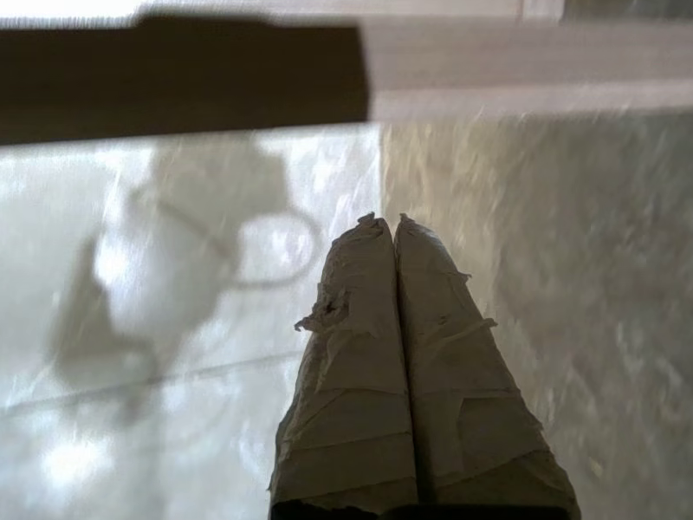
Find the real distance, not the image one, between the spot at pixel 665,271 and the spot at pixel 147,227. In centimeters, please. ~40.2 cm.
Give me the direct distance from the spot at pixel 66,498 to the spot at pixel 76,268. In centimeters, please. ~23.5 cm.
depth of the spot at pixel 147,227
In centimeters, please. ~49.9 cm.
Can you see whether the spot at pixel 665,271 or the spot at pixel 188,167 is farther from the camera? The spot at pixel 188,167.
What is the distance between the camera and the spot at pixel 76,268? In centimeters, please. ~48.5 cm.
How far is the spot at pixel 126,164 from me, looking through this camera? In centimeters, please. ~47.8 cm.
